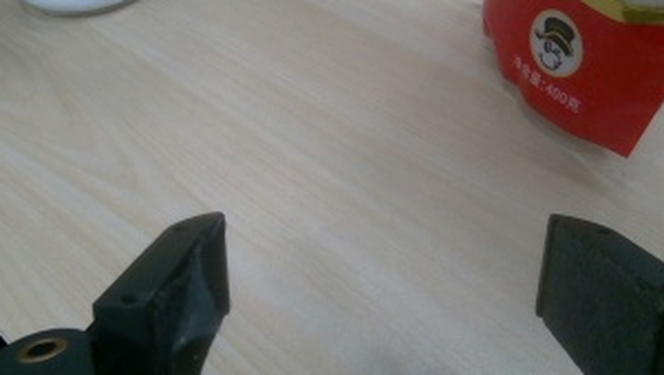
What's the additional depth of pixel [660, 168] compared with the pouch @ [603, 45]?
about 26 mm
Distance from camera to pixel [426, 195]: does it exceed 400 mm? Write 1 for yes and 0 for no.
0
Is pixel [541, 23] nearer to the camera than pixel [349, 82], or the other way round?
pixel [541, 23]
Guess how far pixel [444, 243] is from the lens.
about 157 mm
